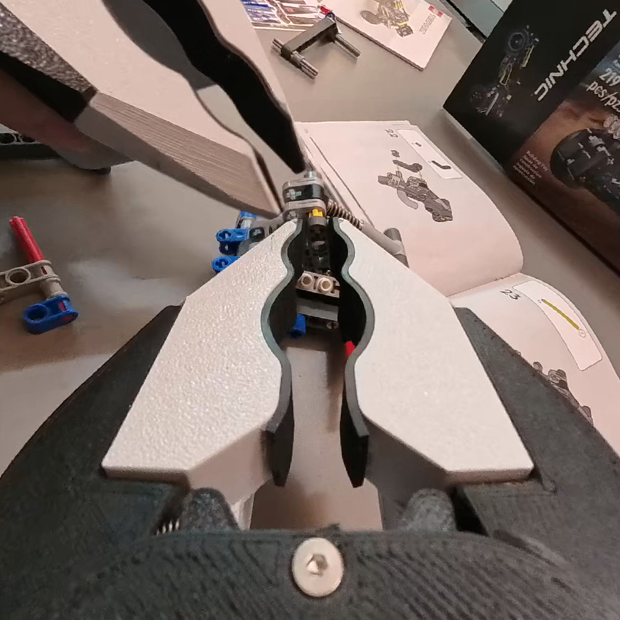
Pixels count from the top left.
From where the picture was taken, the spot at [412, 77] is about 0.34m away.
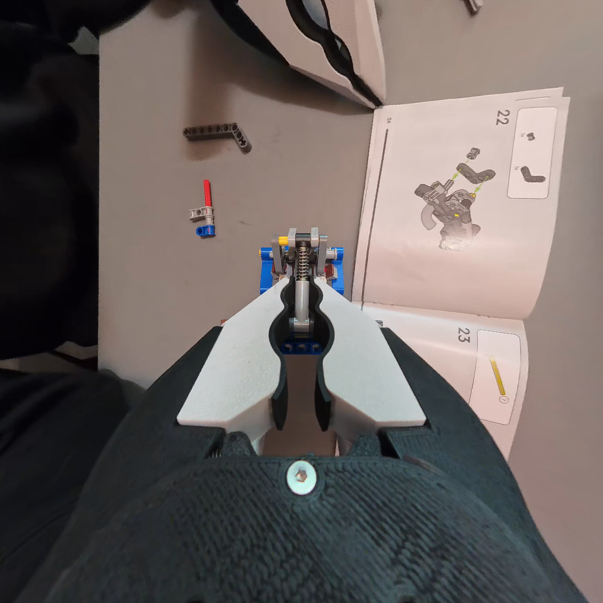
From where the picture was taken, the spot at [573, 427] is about 0.15m away.
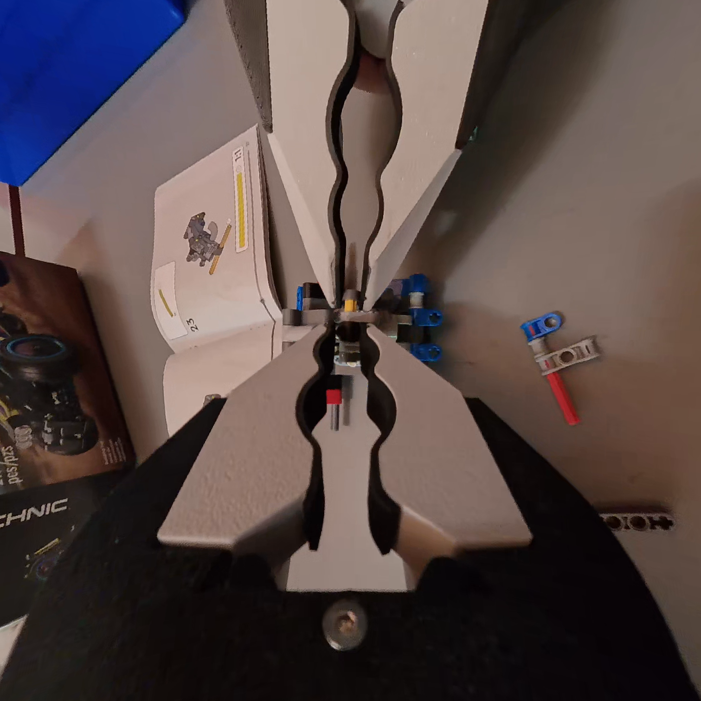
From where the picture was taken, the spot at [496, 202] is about 0.18m away.
